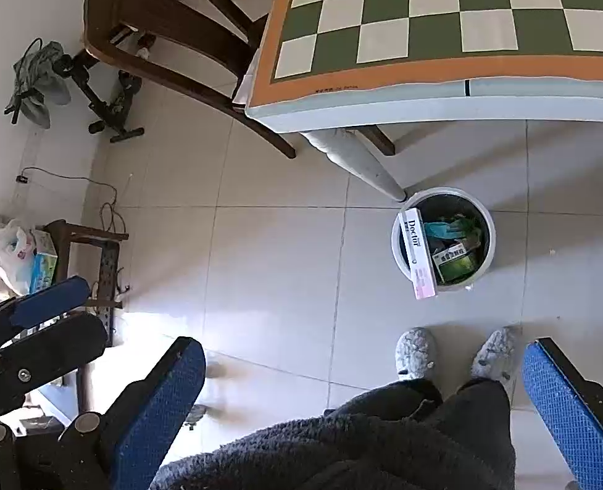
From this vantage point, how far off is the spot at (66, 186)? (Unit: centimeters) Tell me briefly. 198 cm from the camera.
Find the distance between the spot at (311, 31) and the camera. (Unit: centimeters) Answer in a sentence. It's 56 cm away.
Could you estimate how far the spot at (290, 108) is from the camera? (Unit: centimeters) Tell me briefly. 56 cm.
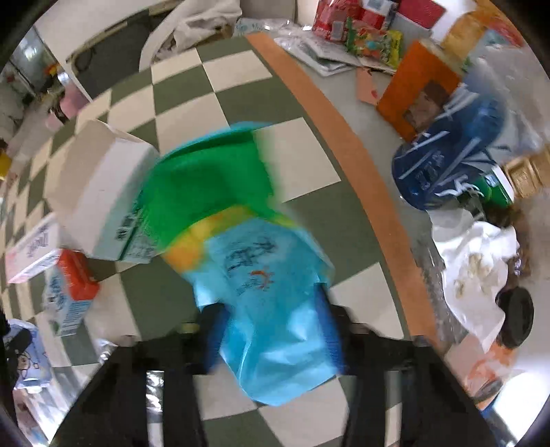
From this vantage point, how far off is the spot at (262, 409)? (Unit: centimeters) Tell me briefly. 14 cm from the camera.
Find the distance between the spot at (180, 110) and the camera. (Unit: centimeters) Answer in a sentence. It's 19 cm away.
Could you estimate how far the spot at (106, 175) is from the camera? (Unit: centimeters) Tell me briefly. 9 cm.
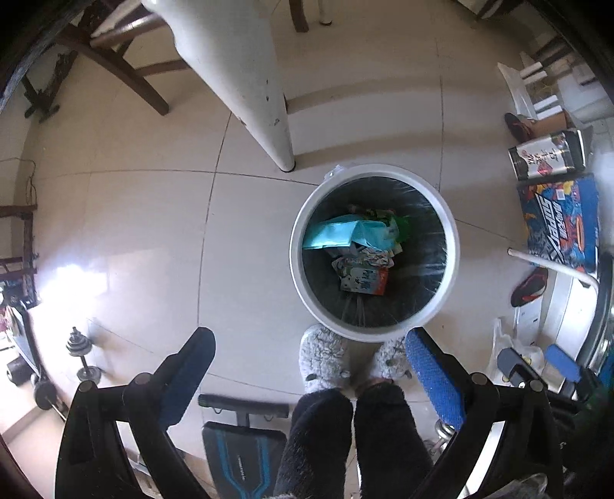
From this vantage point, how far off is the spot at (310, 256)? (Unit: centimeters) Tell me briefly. 36 cm from the camera.
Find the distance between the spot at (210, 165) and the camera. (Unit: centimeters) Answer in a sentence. It's 56 cm away.
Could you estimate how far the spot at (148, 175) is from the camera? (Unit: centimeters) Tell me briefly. 56 cm.
